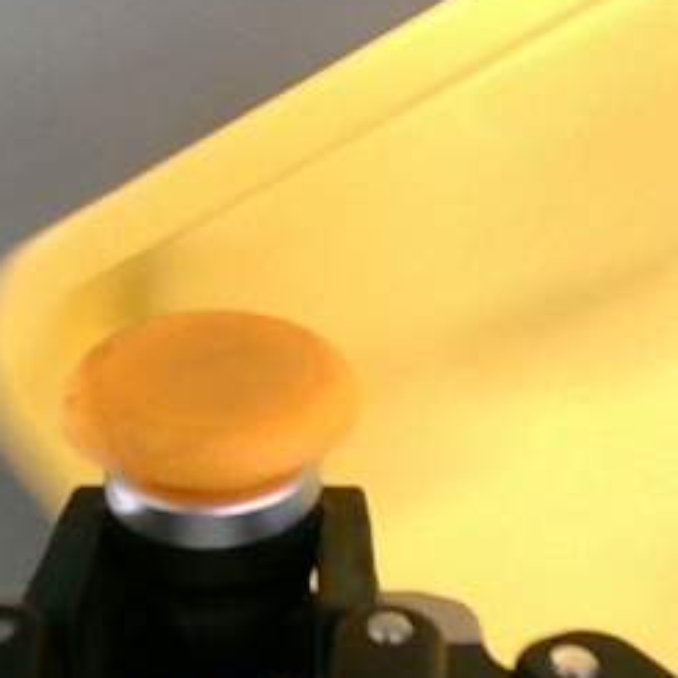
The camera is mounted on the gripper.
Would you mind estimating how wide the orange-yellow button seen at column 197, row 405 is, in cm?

3.7 centimetres

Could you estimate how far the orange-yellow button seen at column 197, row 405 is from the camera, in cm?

13.2 centimetres

